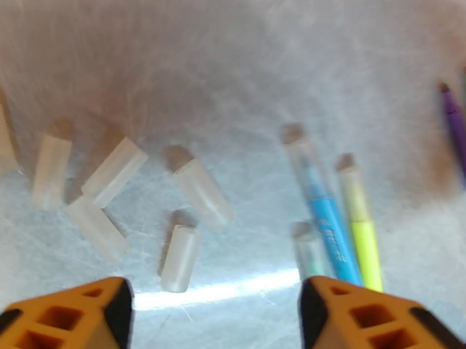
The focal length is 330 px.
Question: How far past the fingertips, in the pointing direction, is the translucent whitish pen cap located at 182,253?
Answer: 60 millimetres

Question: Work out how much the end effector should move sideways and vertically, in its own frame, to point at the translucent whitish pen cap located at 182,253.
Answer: left by 6 millimetres; down by 58 millimetres

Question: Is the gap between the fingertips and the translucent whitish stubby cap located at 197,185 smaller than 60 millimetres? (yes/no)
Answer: no

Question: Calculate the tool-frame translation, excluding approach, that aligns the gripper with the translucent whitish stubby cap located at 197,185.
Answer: right by 3 millimetres; down by 24 millimetres

